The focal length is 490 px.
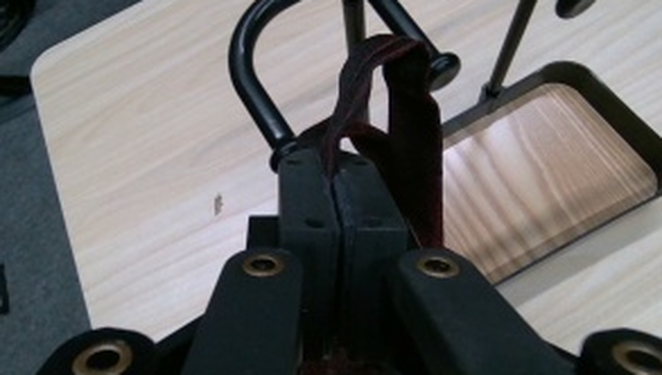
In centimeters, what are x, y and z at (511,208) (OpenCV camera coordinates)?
(10.7, 1.3, 30.2)

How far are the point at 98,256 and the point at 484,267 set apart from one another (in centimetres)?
25.7

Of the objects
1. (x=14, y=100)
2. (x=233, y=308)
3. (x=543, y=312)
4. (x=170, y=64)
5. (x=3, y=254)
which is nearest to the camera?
(x=233, y=308)

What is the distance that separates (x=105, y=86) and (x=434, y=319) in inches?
15.63

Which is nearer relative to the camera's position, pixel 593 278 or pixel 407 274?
pixel 407 274

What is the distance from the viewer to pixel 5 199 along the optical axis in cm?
109.3

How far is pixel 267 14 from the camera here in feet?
0.50

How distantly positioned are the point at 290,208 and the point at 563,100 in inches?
11.22

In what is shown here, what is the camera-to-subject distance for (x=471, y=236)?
0.978 feet

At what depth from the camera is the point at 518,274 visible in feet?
0.90

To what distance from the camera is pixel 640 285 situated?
28.6 cm

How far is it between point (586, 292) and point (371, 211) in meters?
0.24

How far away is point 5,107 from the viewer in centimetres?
119.9

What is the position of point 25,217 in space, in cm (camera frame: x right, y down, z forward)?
(-70.1, 7.0, 106.7)

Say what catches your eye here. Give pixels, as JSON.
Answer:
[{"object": "strap", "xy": [410, 125]}]

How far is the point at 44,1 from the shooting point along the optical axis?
131.4cm

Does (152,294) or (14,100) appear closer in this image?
(152,294)

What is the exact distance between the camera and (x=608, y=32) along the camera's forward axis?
350 millimetres
